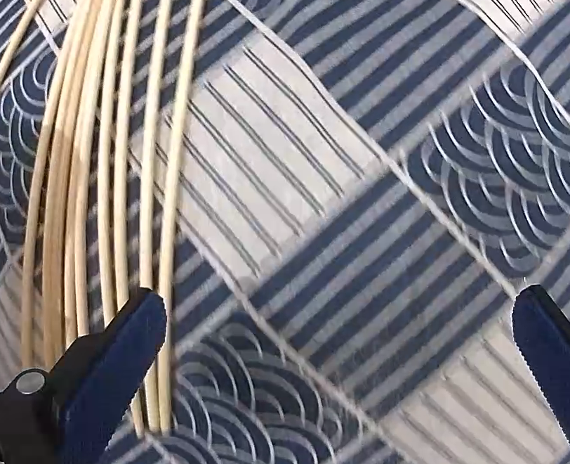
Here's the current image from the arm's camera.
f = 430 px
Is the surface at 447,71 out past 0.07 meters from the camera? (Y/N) Y
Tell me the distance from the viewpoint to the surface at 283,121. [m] 0.159 meters.
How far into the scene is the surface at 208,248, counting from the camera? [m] Depth: 0.160 meters.
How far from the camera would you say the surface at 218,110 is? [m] Roughly 0.161 meters from the viewpoint.
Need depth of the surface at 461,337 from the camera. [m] Depth: 0.152 meters.
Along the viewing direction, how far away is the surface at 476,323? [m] It's about 0.152 meters away.
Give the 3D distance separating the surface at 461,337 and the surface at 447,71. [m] I'd say 0.106 meters.
